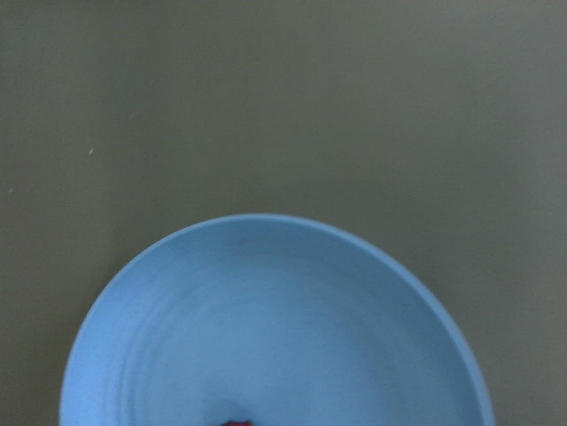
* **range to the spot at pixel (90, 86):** 10.0 in
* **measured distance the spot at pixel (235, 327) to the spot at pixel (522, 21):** 8.5 in
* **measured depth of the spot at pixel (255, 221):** 8.3 in
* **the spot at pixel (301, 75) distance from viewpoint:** 8.9 in
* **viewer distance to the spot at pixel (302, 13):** 8.9 in
